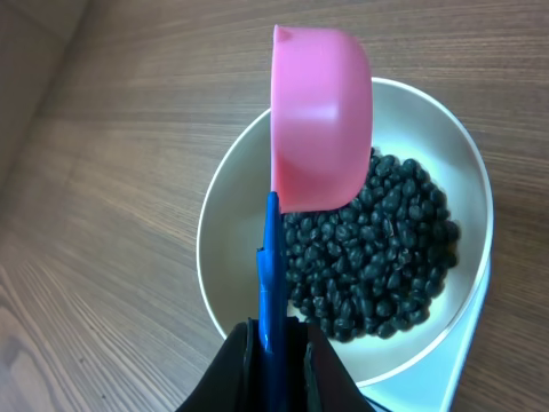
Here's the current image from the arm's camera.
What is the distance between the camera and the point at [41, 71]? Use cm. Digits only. 74.9
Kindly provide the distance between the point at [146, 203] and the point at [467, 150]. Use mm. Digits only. 379
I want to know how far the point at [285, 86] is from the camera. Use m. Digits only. 0.119
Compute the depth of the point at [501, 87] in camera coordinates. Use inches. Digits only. 10.3
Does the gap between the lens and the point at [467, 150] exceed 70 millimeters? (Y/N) Y
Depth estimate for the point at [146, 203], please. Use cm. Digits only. 45.8
